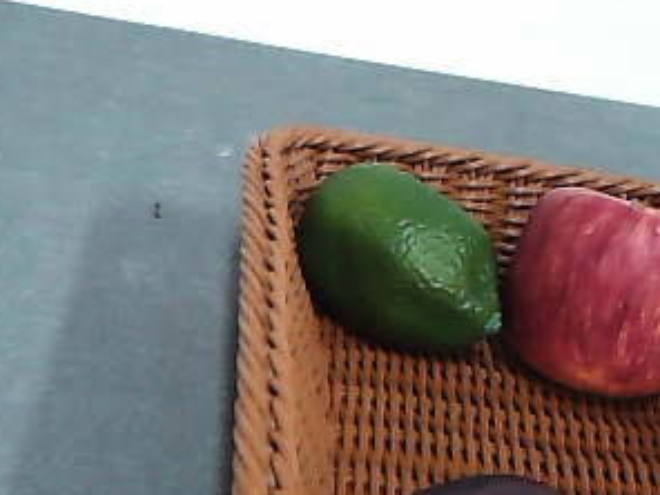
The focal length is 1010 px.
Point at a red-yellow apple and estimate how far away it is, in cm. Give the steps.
Position in the image: (614, 277)
Edges: (591, 392), (632, 204)
Apparent size = sqrt((632 - 591)^2 + (392 - 204)^2) = 192 px
Real size: about 6.4 cm
Distance from the camera = focal length * real size / apparent size = 1010 * 6.4 / 192 = 33.7 cm
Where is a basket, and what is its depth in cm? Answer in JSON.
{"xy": [351, 422], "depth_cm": 33.6}
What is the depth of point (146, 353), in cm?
36.6
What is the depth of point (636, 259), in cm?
33.1
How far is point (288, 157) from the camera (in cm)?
39.3
